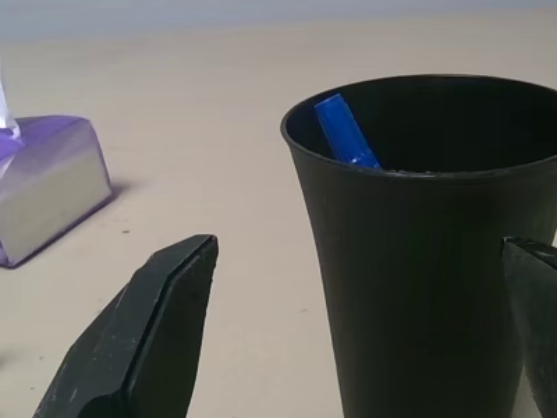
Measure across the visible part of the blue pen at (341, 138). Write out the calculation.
Physical size ≈ 1.1 cm
Endpoints: (329, 146), (359, 129)
Apparent size = √((359 - 329)² + (146 - 129)²) = 34 px
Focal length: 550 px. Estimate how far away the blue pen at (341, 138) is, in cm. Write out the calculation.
Distance from the camera = focal length · physical size / apparent size = 550 · 1.1 / 34 = 17.8 cm
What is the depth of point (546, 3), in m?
1.323
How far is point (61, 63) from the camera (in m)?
0.875
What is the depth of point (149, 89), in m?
0.669
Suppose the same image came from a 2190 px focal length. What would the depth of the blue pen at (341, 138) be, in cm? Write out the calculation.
Distance from the camera = focal length · physical size / apparent size = 2190 · 1.1 / 34 = 70.9 cm
